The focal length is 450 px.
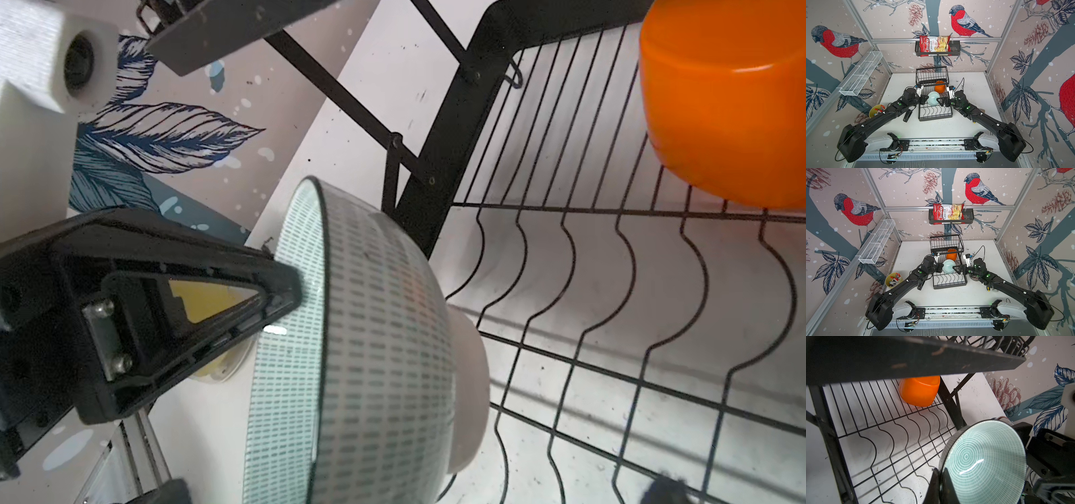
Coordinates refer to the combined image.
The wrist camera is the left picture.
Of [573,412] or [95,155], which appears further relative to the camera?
[95,155]

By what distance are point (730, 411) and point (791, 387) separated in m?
0.025

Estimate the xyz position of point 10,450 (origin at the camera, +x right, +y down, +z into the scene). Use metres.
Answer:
(-0.124, 0.059, 0.149)

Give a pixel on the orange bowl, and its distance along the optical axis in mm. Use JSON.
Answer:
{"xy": [786, 54], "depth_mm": 165}

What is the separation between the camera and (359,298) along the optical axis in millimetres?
98

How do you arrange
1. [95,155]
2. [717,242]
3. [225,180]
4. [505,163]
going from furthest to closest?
[225,180] > [95,155] > [505,163] > [717,242]

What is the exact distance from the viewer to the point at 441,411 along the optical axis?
107 millimetres

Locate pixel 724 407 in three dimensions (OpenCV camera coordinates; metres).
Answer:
(0.143, 0.064, 0.198)

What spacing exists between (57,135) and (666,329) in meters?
0.279

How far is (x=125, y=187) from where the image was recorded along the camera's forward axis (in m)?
0.623

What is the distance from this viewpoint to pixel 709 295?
22.2 cm

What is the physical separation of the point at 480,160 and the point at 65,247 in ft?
0.936

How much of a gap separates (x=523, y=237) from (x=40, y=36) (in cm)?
26.0

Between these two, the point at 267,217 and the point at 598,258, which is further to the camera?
the point at 267,217

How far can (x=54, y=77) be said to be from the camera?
0.146 metres

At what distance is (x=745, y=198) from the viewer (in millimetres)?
220

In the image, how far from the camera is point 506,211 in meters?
0.329

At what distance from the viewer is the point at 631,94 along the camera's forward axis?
0.985 feet
